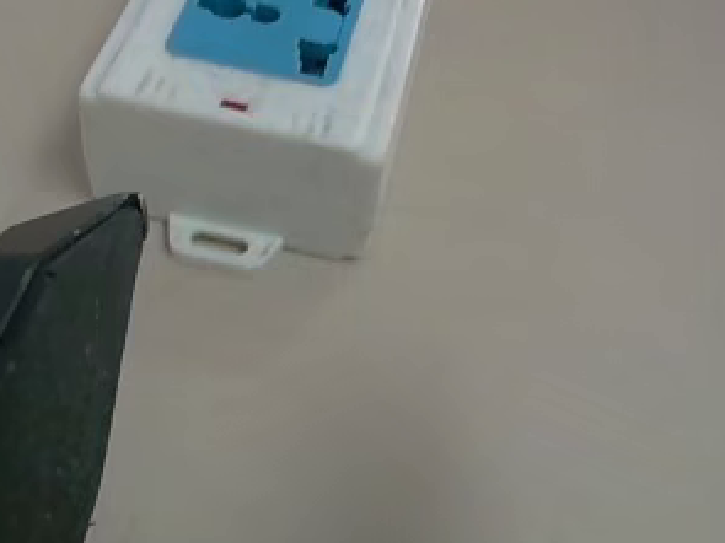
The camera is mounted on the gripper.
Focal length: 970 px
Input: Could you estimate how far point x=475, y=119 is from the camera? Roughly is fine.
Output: 218 mm
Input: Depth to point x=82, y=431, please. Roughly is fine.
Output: 85 mm
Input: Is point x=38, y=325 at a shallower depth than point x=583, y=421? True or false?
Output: True
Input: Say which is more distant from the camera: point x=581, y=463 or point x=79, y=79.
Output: Point x=79, y=79
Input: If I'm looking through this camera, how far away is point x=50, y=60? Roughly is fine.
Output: 213 mm
